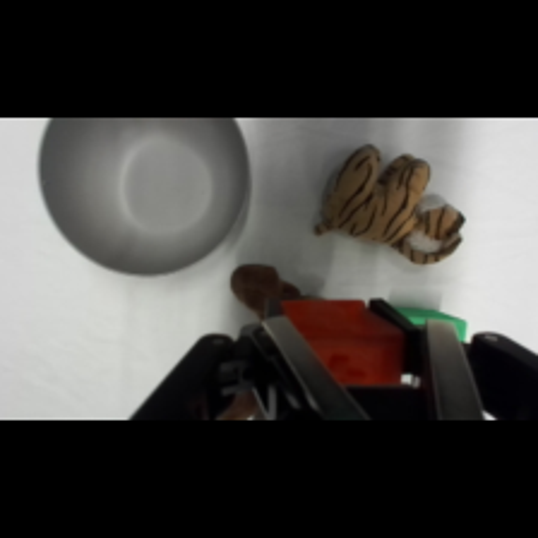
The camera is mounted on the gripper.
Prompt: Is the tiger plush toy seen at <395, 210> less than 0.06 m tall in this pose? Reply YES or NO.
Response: NO

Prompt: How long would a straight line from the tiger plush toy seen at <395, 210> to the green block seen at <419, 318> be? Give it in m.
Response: 0.102 m

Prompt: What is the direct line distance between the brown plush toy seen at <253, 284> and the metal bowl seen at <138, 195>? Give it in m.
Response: 0.161 m

